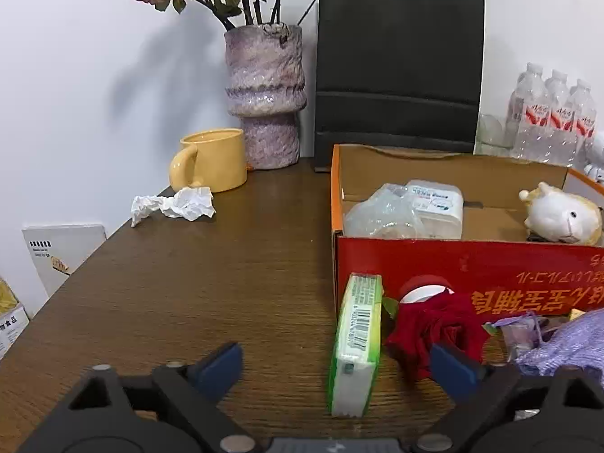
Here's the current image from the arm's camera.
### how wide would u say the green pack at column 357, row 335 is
2.0 cm

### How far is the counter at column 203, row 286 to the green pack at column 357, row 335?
16.5 cm

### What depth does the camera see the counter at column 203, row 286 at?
26.0 cm

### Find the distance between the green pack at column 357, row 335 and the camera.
14.6 cm

